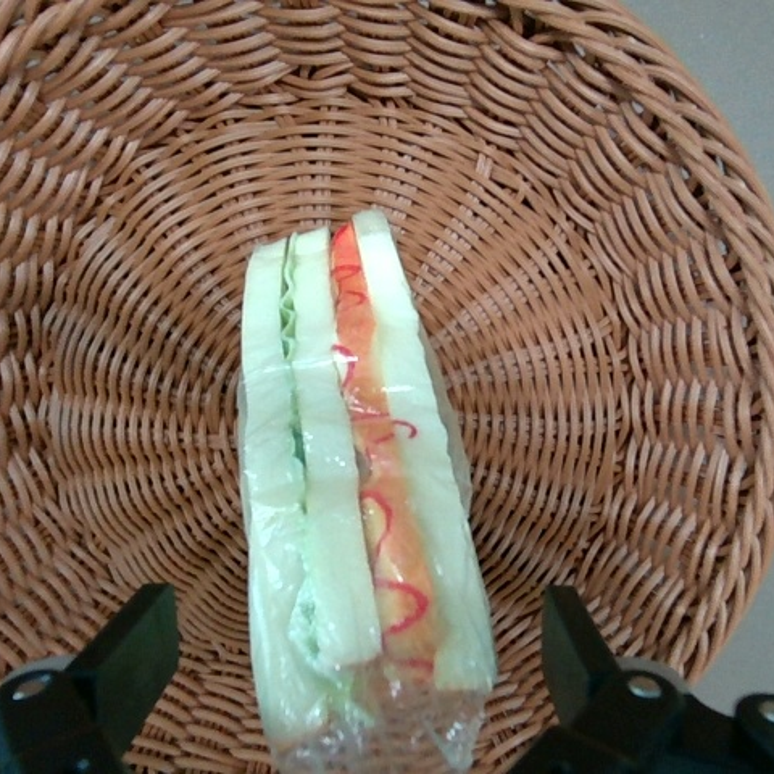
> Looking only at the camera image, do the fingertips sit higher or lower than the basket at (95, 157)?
Lower
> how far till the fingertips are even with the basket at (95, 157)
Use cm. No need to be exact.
6 centimetres
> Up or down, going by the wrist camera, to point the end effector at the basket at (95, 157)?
Up
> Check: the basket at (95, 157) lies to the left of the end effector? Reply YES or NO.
YES
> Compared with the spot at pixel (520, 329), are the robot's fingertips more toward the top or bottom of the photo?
Bottom
